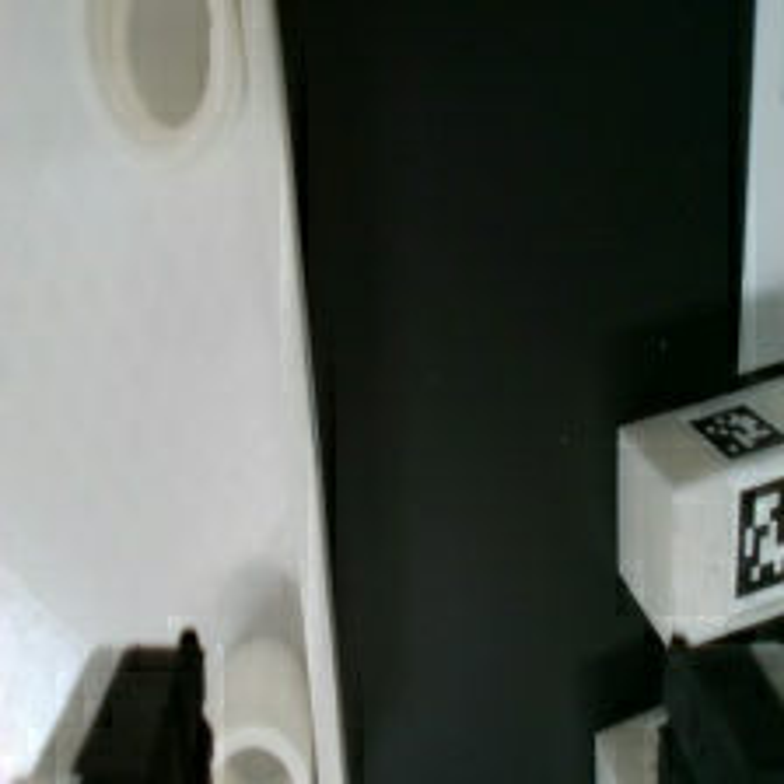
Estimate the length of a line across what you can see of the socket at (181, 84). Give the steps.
Actual size ≈ 3.8 cm
Opposite edges: (85, 84), (243, 84)
Size in the image = 243 - 85 = 158 px
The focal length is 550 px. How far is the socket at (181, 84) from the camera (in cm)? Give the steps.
Distance from the camera = focal length * actual size / size in the image = 550 * 3.8 / 158 = 13.2 cm
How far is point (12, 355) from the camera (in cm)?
14.7
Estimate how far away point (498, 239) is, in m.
0.165
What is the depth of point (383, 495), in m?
0.172
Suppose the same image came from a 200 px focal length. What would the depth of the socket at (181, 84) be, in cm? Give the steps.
Distance from the camera = focal length * actual size / size in the image = 200 * 3.8 / 158 = 4.8 cm
